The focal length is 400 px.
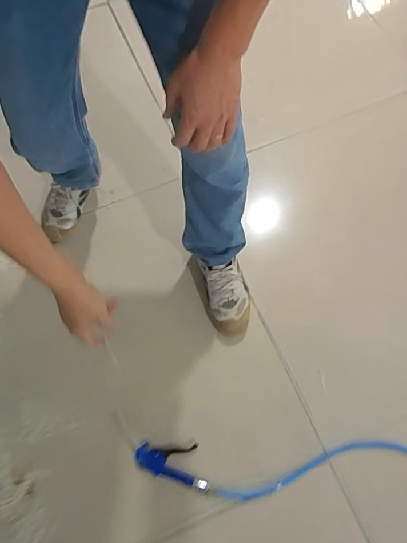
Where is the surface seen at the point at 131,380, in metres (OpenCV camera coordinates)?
(-0.175, 0.263, 0.957)

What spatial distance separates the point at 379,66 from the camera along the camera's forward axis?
1.445 m

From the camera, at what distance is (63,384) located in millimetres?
962

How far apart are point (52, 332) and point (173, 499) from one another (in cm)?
48.7

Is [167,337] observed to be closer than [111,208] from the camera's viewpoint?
Yes

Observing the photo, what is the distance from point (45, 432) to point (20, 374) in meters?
0.149

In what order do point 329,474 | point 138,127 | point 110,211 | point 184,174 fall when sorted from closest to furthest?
1. point 184,174
2. point 329,474
3. point 110,211
4. point 138,127

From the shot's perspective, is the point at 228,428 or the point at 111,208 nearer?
the point at 228,428

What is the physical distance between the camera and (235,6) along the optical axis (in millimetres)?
432

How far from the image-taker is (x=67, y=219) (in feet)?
3.494

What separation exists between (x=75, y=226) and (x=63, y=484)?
63.2 centimetres

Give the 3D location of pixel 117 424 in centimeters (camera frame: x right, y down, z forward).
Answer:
(-19.9, 35.6, 91.8)

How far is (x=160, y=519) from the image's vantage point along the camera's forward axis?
0.832 meters

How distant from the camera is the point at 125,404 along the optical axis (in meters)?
0.928

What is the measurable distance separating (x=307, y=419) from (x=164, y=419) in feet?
1.063

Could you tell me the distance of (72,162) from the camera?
0.780m

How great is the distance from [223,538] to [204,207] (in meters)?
0.693

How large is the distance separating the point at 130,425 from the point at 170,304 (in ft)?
0.999

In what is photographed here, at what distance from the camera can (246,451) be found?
87.7 centimetres

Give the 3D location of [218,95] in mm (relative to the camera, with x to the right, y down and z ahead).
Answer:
(20, -232, 520)

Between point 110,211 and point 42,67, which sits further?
point 110,211

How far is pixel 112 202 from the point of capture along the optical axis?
111.4cm

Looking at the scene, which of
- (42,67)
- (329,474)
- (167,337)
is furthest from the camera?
(167,337)
